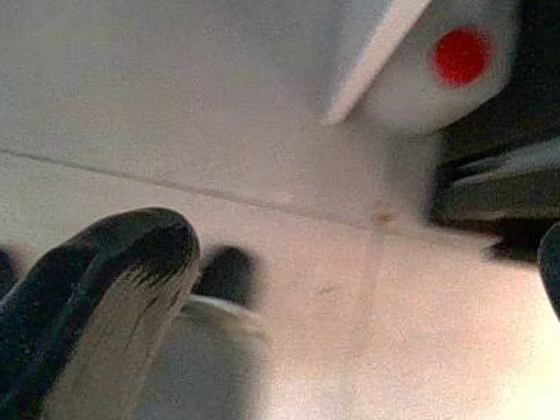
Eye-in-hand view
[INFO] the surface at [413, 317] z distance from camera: 27 inches
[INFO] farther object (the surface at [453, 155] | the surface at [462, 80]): The surface at [453, 155]
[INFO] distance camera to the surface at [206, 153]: 26 inches
